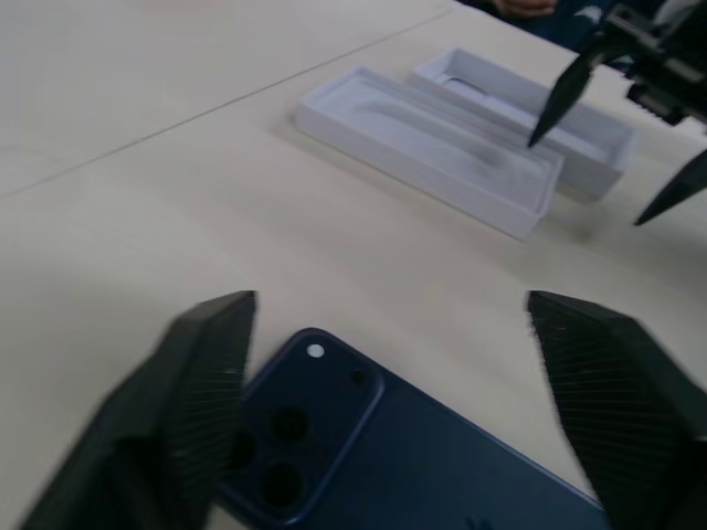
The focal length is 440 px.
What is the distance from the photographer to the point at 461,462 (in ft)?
0.536

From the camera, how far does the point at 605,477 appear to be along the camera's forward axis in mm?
72

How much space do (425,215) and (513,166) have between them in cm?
10.4

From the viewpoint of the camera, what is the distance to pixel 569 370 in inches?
3.29

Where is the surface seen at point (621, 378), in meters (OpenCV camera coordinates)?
(0.043, 0.018, 0.069)

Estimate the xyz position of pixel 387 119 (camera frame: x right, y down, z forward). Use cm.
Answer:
(2.7, -11.4, 33.7)

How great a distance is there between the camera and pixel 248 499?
14.0 cm

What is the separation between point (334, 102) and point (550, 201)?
7.04 inches

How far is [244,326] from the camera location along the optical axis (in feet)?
0.314

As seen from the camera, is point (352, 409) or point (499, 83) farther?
point (499, 83)

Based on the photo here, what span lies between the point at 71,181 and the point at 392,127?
0.709 feet

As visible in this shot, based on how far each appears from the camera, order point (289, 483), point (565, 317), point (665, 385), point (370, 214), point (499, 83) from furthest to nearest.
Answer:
point (499, 83)
point (370, 214)
point (289, 483)
point (565, 317)
point (665, 385)

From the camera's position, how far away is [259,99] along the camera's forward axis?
32.4 cm

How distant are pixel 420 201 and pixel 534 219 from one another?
70mm

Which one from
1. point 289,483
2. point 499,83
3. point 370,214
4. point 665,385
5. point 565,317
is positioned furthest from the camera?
point 499,83

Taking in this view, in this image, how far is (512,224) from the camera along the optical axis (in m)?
0.271

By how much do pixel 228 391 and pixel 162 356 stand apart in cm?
1.8

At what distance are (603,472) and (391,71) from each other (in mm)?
395

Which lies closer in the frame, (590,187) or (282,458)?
(282,458)

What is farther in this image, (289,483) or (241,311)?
(289,483)

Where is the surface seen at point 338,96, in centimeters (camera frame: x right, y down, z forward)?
(-1.1, -13.6, 34.5)

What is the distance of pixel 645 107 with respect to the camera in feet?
0.958

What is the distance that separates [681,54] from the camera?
0.805 ft
